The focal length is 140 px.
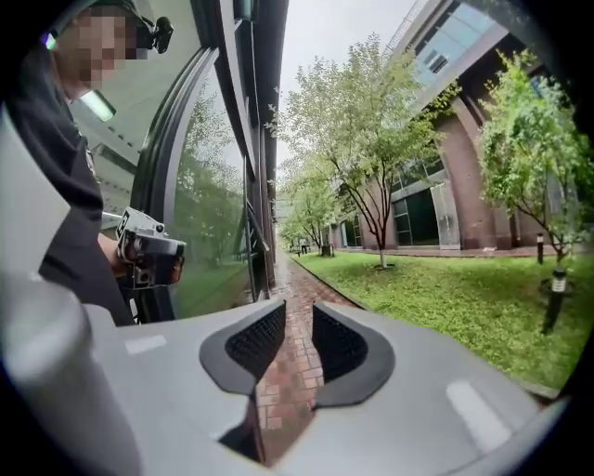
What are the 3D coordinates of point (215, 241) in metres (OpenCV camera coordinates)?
(-0.587, 0.047, 0.929)

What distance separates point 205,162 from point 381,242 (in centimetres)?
428.2

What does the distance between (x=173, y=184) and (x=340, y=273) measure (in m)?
3.995

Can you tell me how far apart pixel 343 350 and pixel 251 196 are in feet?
9.165

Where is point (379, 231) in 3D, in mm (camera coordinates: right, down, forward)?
(2415, -82, 3802)

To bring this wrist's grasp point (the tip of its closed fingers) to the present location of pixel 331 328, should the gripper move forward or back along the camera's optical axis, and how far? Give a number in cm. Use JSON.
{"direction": "back", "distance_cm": 3.2}

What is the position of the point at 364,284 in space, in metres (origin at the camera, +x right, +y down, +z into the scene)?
(1.426, 1.068, 2.731)

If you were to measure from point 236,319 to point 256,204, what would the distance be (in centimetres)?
278.8

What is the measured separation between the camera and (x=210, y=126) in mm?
735

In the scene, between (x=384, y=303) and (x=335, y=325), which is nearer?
(x=335, y=325)

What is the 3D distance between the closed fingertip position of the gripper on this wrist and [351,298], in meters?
2.592

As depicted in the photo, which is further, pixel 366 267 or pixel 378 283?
pixel 366 267

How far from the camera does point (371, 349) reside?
0.046m

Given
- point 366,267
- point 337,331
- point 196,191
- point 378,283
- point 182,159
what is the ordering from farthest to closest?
point 366,267
point 378,283
point 196,191
point 182,159
point 337,331

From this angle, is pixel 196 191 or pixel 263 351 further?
pixel 196 191

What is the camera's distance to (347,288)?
2.737 metres

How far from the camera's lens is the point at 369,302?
196.9 cm

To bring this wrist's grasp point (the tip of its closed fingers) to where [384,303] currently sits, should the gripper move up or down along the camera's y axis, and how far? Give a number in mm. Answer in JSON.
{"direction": "down", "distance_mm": 1003}

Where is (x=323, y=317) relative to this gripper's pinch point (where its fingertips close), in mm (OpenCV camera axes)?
(24, 1, -24)

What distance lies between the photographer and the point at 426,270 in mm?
2520

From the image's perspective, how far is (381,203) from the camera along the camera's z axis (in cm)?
367.3

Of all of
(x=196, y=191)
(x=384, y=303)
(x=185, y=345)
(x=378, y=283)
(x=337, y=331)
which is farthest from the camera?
(x=378, y=283)

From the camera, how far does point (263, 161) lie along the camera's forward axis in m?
3.060

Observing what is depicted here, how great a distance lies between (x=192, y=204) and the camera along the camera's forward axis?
24.95 inches

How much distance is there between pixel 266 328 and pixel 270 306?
1.5 cm

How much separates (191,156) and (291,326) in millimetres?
2129

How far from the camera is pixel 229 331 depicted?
5.8 centimetres
